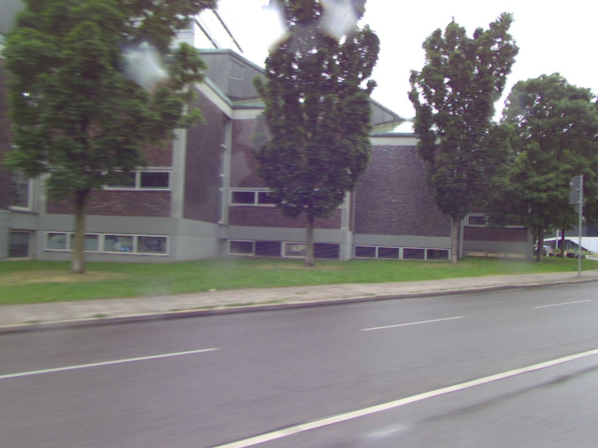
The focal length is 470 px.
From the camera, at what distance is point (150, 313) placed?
381 inches

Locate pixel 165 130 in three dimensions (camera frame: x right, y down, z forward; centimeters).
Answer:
(-453, -303, 1607)

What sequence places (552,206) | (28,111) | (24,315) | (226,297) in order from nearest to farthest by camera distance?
1. (24,315)
2. (226,297)
3. (28,111)
4. (552,206)

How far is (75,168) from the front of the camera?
14282 millimetres

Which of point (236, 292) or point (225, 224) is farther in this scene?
point (225, 224)

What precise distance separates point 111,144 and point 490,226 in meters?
33.2

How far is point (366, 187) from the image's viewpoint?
34.1 m

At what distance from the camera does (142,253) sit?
21388 millimetres

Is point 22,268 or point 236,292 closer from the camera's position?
point 236,292

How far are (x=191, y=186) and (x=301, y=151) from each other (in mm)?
5562

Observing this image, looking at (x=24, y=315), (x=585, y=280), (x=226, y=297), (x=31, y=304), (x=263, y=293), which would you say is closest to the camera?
(x=24, y=315)

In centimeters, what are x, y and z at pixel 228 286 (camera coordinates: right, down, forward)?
(-203, 173, 1351)

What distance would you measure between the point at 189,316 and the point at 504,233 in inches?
1380

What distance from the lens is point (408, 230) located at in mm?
33522

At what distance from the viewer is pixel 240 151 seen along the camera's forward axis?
2826 centimetres

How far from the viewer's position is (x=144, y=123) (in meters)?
14.4

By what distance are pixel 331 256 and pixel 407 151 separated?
11.1 m

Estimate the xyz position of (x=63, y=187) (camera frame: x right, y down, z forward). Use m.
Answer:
(-6.91, -1.02, 13.86)

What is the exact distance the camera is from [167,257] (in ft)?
69.5

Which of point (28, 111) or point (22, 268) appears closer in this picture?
point (28, 111)

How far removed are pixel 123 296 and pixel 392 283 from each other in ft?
27.4

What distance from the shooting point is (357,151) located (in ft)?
66.4

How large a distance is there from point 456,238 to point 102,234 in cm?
2355
